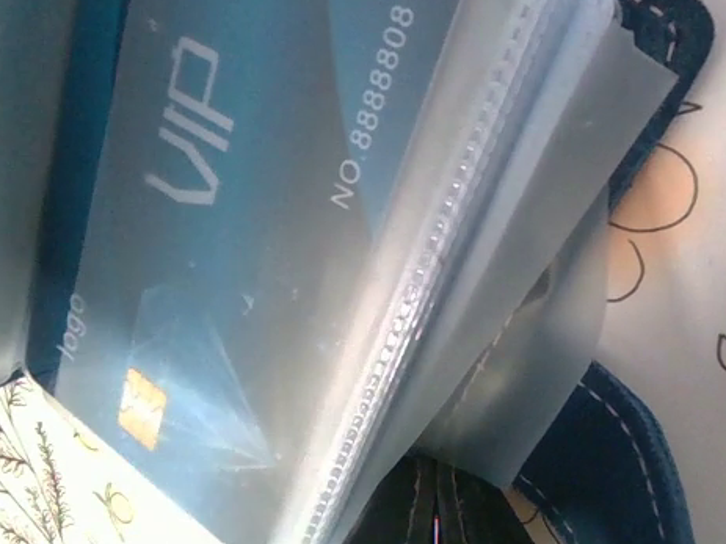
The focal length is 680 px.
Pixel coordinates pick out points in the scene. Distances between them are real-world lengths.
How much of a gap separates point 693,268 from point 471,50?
0.113 ft

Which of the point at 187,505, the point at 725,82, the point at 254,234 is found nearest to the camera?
the point at 725,82

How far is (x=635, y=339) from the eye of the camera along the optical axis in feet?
0.254

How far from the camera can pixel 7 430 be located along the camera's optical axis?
16.1 centimetres

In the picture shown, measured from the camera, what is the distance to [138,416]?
10.9 cm

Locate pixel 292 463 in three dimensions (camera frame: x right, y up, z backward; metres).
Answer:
(-0.009, -0.026, -0.096)

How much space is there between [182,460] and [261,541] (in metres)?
0.017

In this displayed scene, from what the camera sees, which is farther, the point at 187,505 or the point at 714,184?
the point at 187,505

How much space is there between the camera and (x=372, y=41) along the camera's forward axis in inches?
2.85

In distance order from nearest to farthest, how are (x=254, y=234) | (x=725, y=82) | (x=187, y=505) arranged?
(x=725, y=82)
(x=254, y=234)
(x=187, y=505)

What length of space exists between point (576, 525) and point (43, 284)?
8.7cm

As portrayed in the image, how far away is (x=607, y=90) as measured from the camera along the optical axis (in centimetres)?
6.8

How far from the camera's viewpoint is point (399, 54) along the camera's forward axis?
0.234 feet

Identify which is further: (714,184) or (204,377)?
(204,377)

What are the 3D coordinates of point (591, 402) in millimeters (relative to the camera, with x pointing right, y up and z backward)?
(28, -16, -81)

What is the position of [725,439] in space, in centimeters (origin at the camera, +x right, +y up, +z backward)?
(4.2, -1.9, -7.4)

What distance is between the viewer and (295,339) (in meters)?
0.088

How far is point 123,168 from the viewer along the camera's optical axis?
96mm

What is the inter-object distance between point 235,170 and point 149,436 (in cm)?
4.8

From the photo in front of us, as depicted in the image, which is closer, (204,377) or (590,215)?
(590,215)

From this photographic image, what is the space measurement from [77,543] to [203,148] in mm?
110

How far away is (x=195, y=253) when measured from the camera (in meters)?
0.093

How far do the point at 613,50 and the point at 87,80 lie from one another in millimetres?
71
